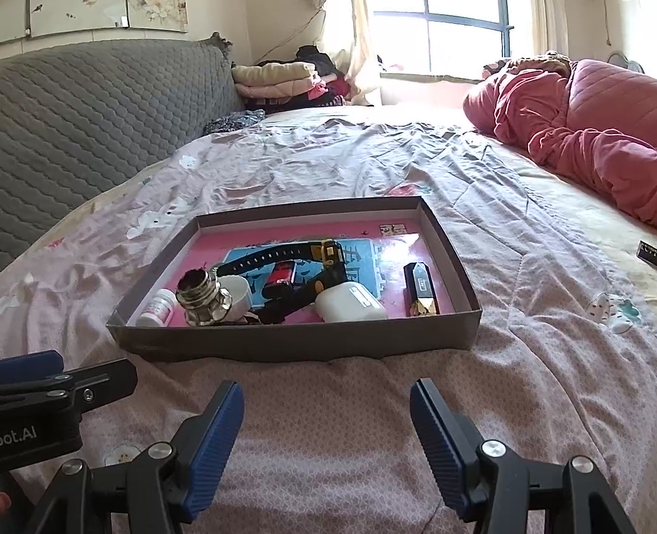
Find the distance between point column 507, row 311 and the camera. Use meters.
0.252 m
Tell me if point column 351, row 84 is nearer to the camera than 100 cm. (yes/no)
no
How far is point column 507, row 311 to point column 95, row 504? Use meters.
0.298 m
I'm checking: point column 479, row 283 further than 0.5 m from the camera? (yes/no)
no
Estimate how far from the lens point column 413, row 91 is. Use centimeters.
254.3 cm
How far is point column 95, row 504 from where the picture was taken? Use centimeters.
4.8 cm
